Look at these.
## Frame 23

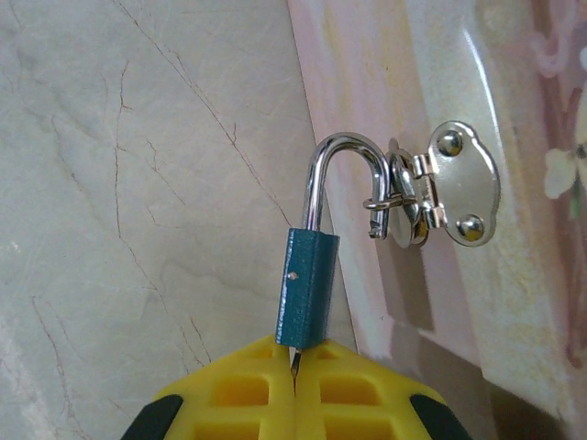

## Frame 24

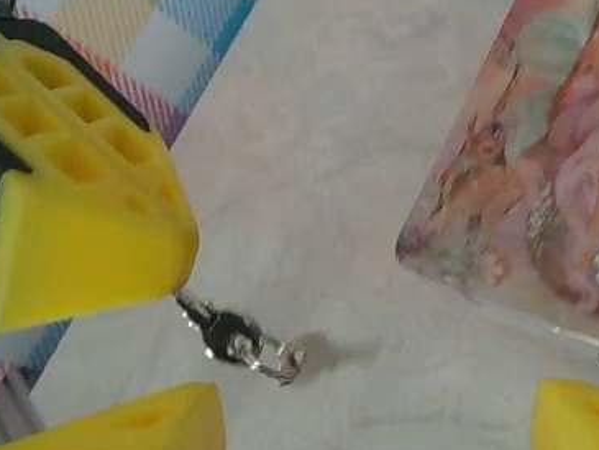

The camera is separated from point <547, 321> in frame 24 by 24.2cm.
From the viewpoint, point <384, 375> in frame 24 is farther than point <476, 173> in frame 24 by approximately 10.1cm.
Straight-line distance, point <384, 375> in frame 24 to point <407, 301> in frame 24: 4.7cm.
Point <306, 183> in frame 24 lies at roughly 53.5cm from the camera.
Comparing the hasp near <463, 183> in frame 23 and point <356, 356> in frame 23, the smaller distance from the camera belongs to the hasp near <463, 183> in frame 23.
